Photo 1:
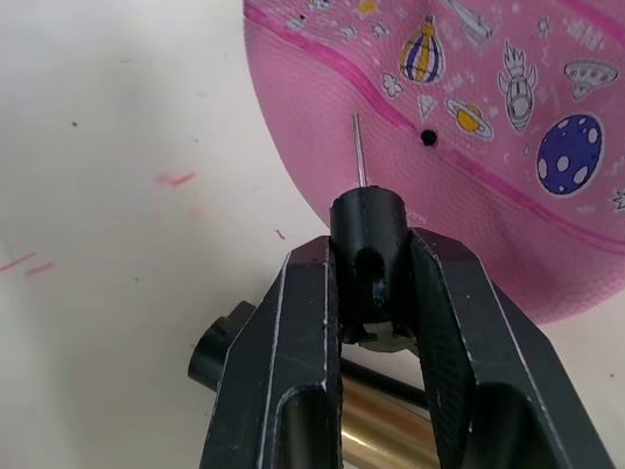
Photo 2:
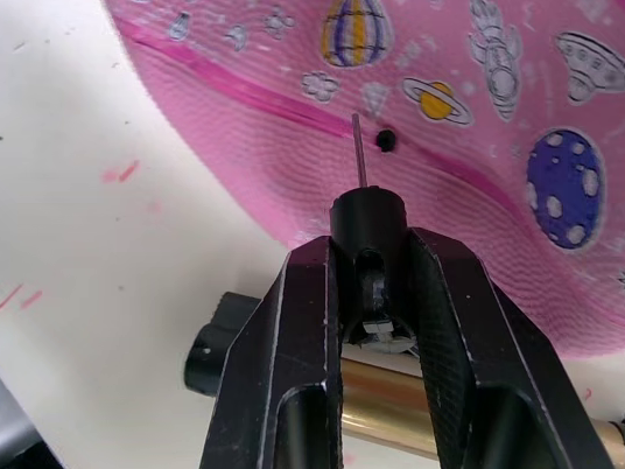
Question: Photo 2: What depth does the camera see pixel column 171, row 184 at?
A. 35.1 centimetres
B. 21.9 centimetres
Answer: B.

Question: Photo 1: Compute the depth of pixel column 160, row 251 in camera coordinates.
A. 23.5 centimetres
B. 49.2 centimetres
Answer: A.

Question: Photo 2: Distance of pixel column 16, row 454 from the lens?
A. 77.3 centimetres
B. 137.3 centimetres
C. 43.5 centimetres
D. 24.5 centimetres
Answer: D.

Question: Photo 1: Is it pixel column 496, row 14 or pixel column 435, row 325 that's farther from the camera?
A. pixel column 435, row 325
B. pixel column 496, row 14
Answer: B.

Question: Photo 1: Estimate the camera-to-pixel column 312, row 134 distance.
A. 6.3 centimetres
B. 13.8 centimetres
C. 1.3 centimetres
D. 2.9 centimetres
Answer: B.

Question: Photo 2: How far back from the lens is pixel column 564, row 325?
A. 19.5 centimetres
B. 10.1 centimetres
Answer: B.

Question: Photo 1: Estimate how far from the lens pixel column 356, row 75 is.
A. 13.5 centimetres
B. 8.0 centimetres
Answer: A.

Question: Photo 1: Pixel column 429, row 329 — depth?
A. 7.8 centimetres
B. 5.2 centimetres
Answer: A.

